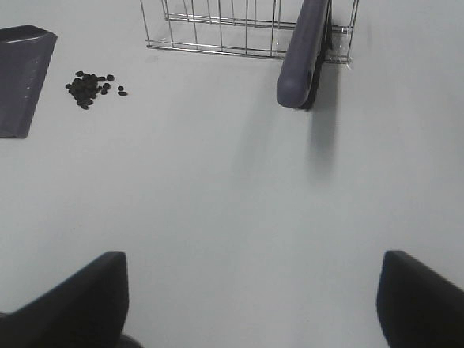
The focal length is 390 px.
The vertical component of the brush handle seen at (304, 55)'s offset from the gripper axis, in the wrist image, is 4.6 centimeters up.
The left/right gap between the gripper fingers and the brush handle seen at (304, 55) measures 5.2 centimeters right.
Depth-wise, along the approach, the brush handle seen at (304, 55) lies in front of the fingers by 27.0 centimeters.
